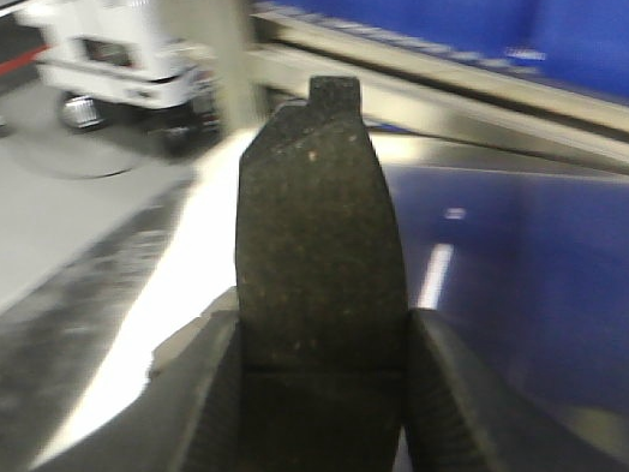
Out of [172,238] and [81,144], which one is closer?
[172,238]

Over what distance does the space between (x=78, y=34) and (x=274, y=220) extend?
7.599ft

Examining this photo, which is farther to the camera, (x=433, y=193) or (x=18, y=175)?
(x=18, y=175)

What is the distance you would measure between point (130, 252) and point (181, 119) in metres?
1.841

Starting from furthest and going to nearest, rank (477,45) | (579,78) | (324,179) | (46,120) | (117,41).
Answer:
1. (46,120)
2. (117,41)
3. (477,45)
4. (579,78)
5. (324,179)

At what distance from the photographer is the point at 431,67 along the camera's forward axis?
63.6cm

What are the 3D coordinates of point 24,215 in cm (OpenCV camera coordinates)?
(-101.7, -7.3, 211.1)

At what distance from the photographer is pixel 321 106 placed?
0.121m

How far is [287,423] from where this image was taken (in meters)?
0.119

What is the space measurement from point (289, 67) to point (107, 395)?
430 millimetres

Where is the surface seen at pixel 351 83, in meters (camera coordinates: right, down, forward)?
(0.008, -0.034, 0.131)

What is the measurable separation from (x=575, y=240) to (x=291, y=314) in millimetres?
421

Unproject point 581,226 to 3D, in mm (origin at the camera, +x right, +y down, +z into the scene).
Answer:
(220, -8, 489)

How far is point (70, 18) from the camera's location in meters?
2.105

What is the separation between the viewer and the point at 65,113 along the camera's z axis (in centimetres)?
251.4

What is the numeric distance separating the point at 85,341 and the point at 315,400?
0.361 m

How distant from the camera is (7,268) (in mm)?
1888

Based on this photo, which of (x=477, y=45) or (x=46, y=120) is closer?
(x=477, y=45)

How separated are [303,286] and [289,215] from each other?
1.4cm

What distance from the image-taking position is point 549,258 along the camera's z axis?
18.21 inches

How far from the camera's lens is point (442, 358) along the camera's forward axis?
0.094m

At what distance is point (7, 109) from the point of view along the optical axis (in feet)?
9.309

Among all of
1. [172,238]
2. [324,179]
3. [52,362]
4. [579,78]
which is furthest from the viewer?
[579,78]
